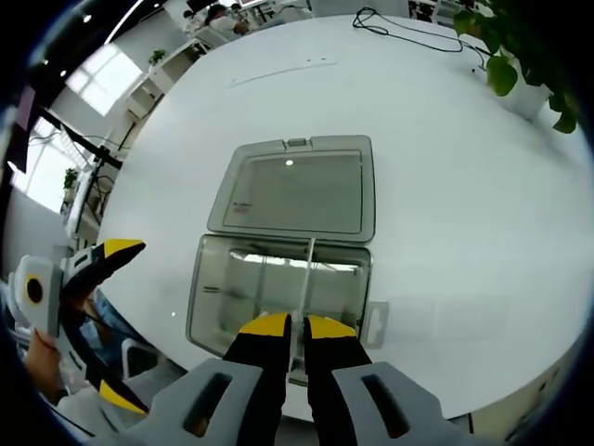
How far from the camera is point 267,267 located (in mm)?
200

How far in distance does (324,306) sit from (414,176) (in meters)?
0.167

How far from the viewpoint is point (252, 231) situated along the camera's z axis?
185mm

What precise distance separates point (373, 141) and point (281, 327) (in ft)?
0.724

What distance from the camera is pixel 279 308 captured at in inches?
7.24

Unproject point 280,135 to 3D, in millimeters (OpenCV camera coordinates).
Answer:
(-24, -130, 255)

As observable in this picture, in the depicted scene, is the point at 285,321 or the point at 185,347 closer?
the point at 285,321

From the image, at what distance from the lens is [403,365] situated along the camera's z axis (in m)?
0.132

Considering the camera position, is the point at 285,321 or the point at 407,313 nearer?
the point at 285,321

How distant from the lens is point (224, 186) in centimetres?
21.1

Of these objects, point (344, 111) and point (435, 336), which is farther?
point (344, 111)

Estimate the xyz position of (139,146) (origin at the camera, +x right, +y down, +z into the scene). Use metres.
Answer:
(-0.533, -0.274, 0.461)

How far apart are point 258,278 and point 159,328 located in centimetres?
20.6

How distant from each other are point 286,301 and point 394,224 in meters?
0.131

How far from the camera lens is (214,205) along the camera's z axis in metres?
0.200

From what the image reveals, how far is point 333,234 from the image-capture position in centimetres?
16.1

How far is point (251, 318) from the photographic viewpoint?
189mm

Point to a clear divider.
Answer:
(299, 278)
